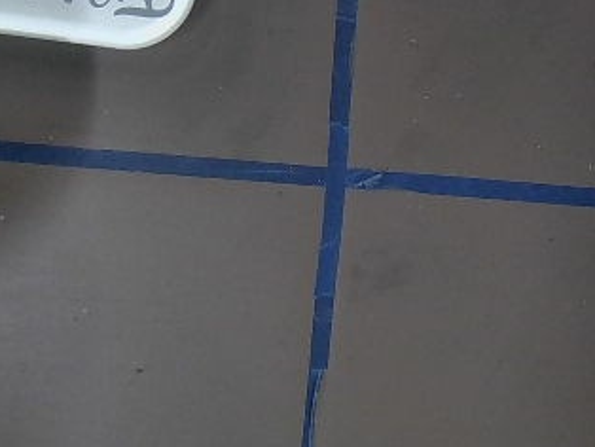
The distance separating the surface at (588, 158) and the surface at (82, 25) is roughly 25.6 centimeters.
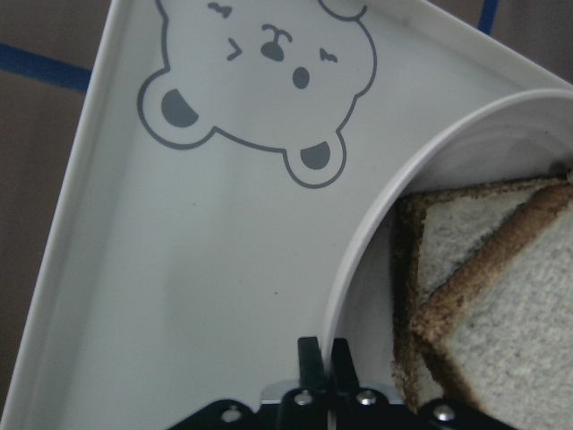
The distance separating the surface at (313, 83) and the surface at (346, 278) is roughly 10.9 centimeters.
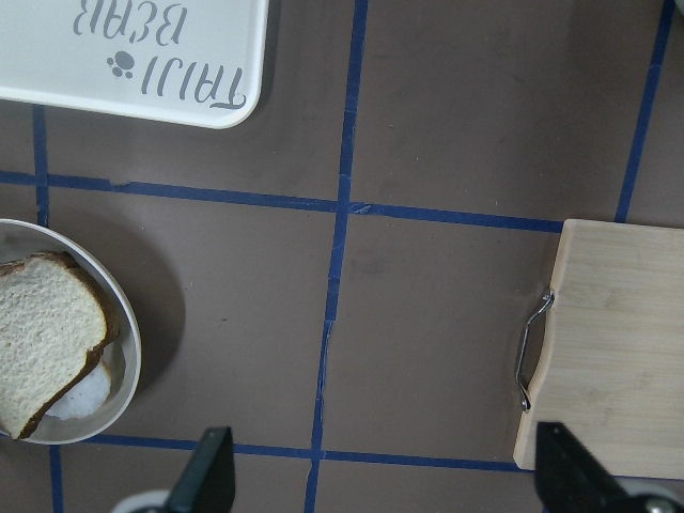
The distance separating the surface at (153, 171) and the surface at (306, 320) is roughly 17.8 centimeters.
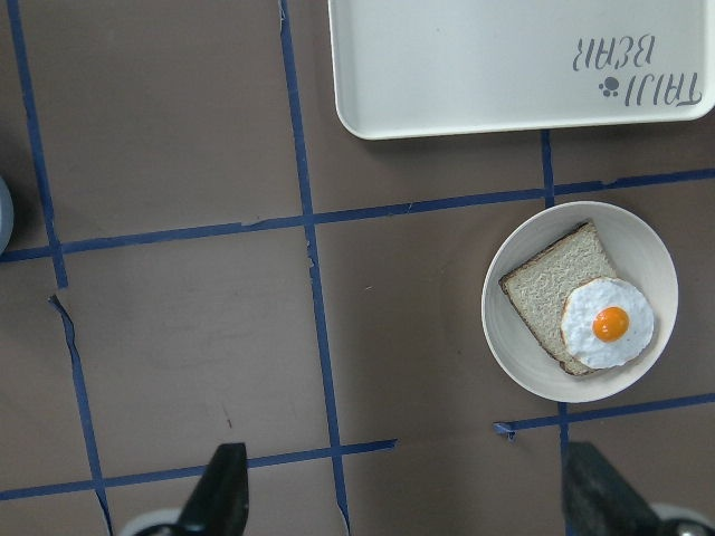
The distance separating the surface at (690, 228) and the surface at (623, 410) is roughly 20.3 centimeters.
